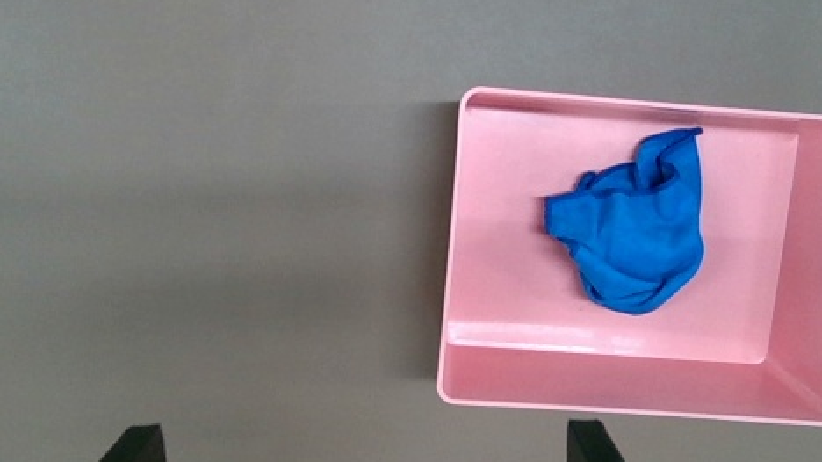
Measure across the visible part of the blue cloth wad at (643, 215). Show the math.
True size: about 11.6 cm
Endpoints: (613, 165), (684, 284)
Size in pixels = sqrt((684 - 613)^2 + (284 - 165)^2) = 139 px
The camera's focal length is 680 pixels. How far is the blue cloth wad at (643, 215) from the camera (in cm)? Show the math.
Distance = focal length * true size / size in pixels = 680 * 11.6 / 139 = 56.7 cm
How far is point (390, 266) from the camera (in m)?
0.61
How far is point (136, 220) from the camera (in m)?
0.60
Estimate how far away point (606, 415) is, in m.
0.63
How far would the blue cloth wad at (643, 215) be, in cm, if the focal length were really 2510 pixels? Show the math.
Distance = focal length * true size / size in pixels = 2510 * 11.6 / 139 = 209.5 cm
